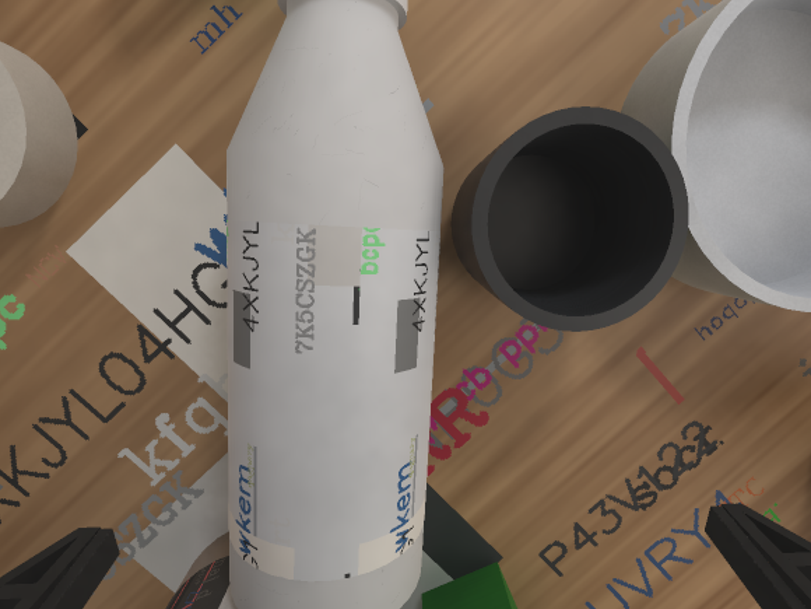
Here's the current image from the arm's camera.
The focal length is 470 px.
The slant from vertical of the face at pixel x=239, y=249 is 43 deg.
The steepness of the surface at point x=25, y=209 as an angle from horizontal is 90 deg.
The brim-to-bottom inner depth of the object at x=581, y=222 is 1.6 inches.
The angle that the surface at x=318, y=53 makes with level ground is 24 deg.
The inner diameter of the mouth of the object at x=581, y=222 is 1.7 inches.
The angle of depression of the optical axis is 80 deg.
